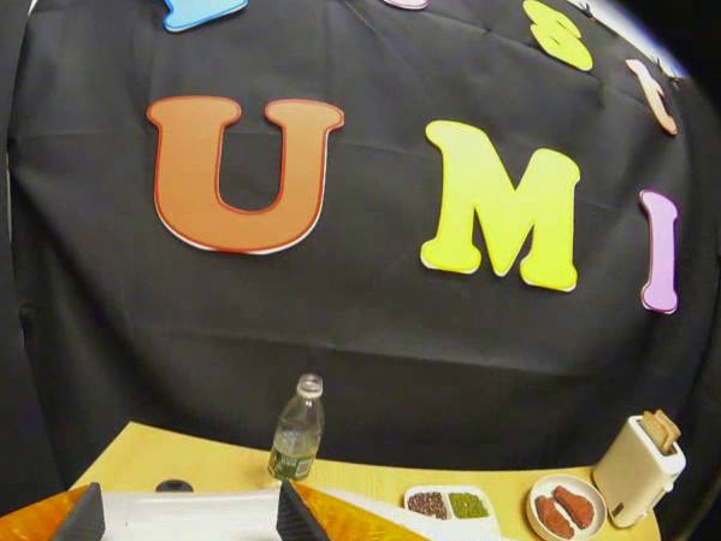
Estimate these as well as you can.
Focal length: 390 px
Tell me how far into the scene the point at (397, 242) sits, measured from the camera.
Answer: 0.646m
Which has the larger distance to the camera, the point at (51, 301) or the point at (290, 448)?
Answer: The point at (51, 301)
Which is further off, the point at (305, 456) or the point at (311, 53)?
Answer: The point at (311, 53)
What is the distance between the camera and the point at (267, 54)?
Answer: 0.574m
